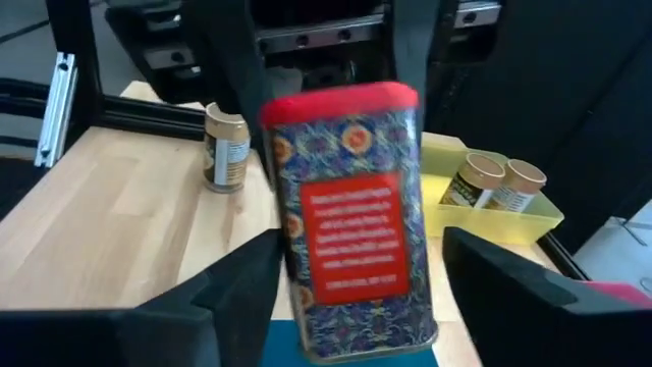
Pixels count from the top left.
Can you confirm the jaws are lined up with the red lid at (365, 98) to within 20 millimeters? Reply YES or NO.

NO

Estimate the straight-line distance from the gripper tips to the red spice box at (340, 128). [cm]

3.8 centimeters, roughly.

